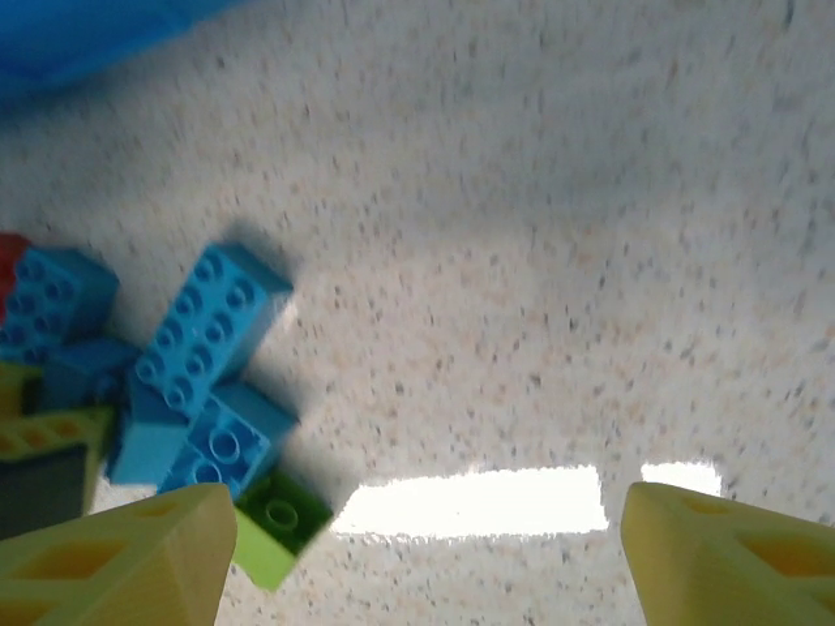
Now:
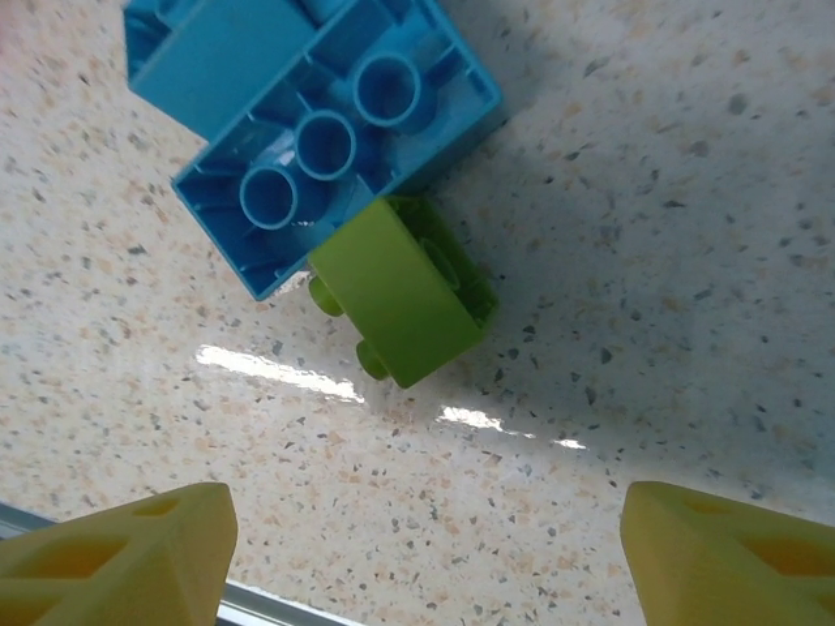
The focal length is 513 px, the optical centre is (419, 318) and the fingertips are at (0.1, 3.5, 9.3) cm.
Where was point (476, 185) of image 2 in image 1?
[299, 454]
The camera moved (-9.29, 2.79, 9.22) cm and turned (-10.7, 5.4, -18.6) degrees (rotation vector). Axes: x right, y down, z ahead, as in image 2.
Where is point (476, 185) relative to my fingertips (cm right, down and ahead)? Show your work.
Match in image 1: (299, 454)
Lens distortion: small
Corrected for the turn = (299, 454) rotated by (10.7, -5.4, 18.6) degrees = (229, 306)
Parallax in x = 229 - 476 = -247 px
Pixels from centre = 229 - 419 = -190 px
Depth = (focal length * move right - pixels from centre * move ahead) / parallax = (513 * (-9.29) - (-190) * 9.22) / (-247) = (-4765.77 - (-1751.8)) / (-247) = -3013.97 / (-247) = 12.2 cm
Right of the camera = (x - centre x) * depth / focal length = (476 - 419) * 12.2 / 513 = 1.4 cm
Down from the camera = (y - centre y) * depth / focal length = (185 - 318) * 12.2 / 513 = -3.2 cm
From the fingertips = (right, down, depth) - fingertips = (1.4, -3.2, 12.2) - (0.1, 3.5, 9.3) = (1.3, -6.7, 2.9) cm
Between the fingers? no
